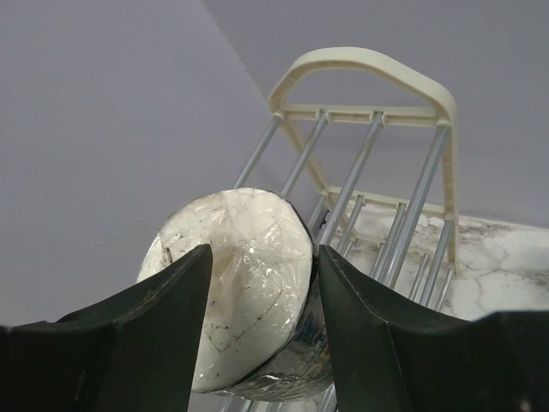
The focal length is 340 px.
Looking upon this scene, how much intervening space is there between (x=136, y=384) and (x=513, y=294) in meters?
0.58

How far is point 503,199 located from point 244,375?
1.738 ft

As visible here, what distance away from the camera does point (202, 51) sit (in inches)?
16.79

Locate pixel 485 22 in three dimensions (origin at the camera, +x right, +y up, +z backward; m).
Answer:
(0.194, 0.174, -0.309)

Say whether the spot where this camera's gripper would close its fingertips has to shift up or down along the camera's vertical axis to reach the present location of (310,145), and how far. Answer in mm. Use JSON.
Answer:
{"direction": "up", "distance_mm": 82}

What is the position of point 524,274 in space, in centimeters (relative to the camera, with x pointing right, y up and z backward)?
(37.4, -9.7, -50.2)

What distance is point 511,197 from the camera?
1.638 feet

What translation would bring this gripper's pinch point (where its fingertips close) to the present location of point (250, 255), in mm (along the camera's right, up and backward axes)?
(-6, -1, -1)

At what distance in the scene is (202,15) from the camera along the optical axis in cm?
41.9

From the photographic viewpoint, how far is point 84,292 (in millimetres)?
348

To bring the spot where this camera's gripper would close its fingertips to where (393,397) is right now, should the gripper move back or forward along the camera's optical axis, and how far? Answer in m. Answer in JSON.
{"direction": "back", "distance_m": 0.088}

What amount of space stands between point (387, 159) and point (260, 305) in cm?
46.6

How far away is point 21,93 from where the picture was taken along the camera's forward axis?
281mm

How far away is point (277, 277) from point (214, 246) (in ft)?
0.12

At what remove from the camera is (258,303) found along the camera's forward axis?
0.14m

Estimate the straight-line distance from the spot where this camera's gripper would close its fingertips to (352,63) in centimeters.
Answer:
18.8

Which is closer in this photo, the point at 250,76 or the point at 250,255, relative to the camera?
the point at 250,255

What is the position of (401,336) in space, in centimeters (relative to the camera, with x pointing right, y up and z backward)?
(1.9, -1.9, -5.1)

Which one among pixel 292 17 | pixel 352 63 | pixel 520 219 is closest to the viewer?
pixel 352 63

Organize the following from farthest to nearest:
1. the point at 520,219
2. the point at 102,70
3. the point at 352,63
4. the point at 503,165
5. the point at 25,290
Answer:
the point at 520,219
the point at 503,165
the point at 102,70
the point at 25,290
the point at 352,63

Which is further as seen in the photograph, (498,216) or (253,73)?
(498,216)

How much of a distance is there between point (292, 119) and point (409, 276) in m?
0.36

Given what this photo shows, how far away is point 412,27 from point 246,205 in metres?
0.30

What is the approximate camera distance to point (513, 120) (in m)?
0.39

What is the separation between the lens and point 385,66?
0.26 m

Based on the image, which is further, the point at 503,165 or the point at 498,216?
the point at 498,216

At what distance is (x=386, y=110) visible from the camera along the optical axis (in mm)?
302
